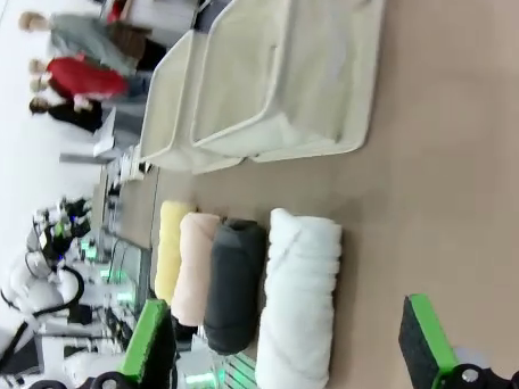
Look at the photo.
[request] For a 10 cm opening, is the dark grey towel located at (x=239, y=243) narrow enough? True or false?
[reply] True.
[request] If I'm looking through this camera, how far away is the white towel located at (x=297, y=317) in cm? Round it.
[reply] 43 cm.
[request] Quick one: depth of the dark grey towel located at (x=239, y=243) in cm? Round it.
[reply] 58 cm.
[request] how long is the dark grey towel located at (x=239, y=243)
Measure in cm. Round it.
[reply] 20 cm.
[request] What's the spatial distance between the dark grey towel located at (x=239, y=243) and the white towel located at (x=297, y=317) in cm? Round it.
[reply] 18 cm.
